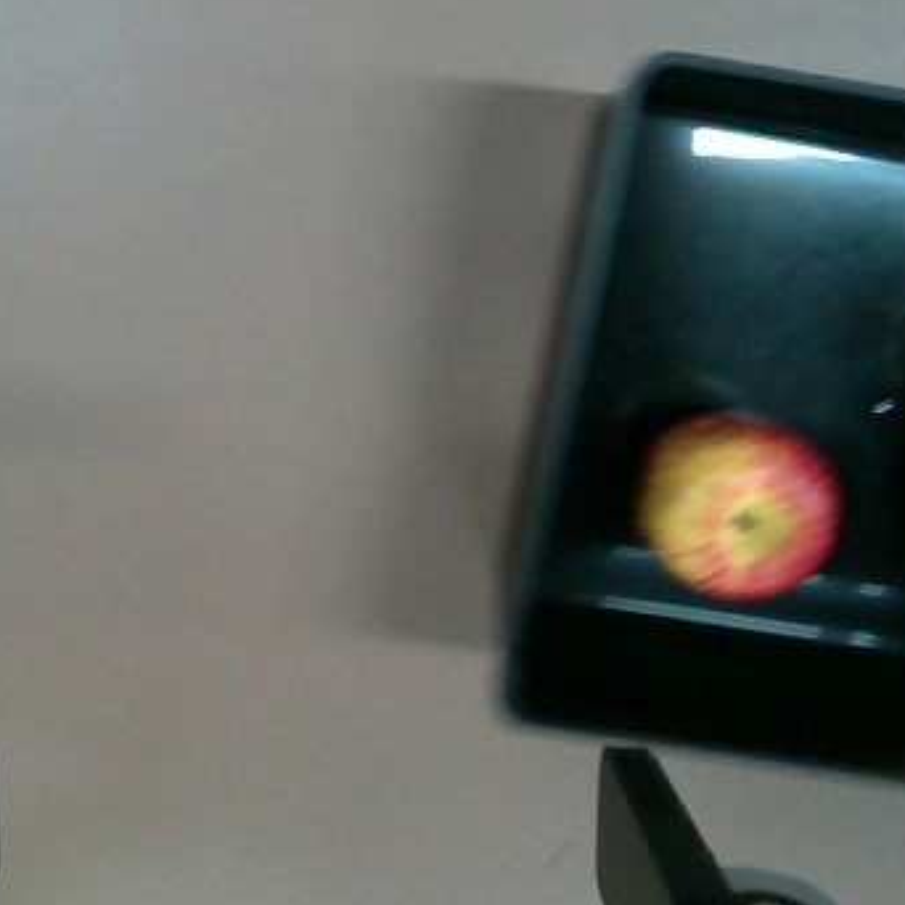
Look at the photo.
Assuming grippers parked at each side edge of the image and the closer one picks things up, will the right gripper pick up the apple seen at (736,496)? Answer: Yes.
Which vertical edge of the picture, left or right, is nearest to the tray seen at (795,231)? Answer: Right.
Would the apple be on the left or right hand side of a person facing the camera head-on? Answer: Left.
